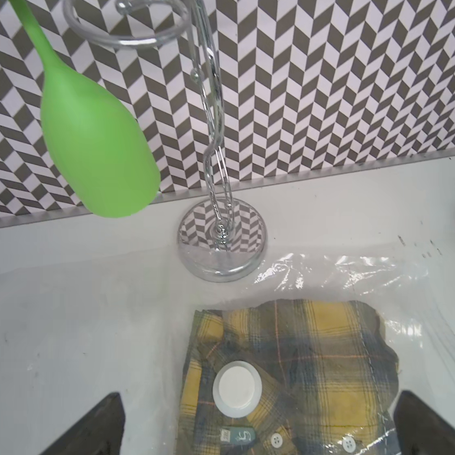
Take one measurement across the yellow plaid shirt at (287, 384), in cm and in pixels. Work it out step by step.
Actual size ≈ 22.5 cm
Edges: (183, 385), (397, 383)
Size in pixels = sqrt((397 - 183)^2 + (385 - 383)^2) = 214 px
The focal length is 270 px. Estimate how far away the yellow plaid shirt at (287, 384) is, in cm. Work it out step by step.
Distance from the camera = focal length * actual size / size in pixels = 270 * 22.5 / 214 = 28.4 cm
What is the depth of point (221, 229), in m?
0.431
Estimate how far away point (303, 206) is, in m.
0.493
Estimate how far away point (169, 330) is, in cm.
37.8
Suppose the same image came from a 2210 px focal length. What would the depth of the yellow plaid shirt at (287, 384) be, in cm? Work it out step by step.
Distance from the camera = focal length * actual size / size in pixels = 2210 * 22.5 / 214 = 232.4 cm
